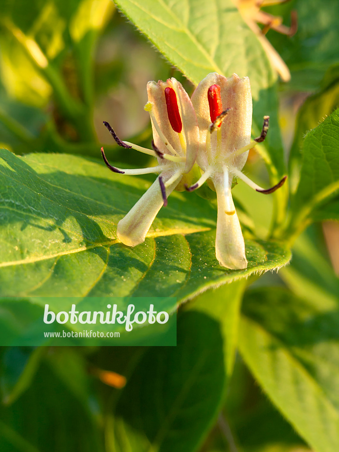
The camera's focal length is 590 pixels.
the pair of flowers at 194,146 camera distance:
2 in
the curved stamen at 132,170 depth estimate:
2 in
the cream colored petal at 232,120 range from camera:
2 in
